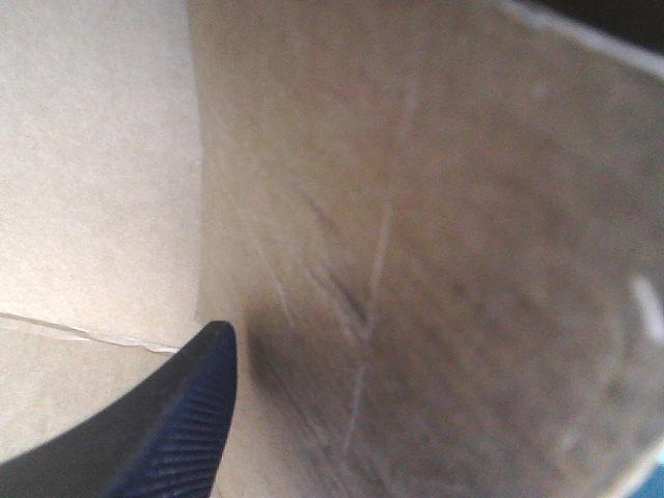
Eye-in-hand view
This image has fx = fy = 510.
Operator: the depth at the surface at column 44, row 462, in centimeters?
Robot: Maybe 6.5 cm.
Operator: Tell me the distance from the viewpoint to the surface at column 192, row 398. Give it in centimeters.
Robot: It's about 8.9 cm away.
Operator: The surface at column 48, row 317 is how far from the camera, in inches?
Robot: Around 8.0 in.
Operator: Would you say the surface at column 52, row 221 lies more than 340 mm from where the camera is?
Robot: No.
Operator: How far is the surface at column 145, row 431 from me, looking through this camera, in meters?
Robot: Around 0.074 m.
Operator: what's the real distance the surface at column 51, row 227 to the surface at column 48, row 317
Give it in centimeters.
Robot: It comes to 3.8 cm.
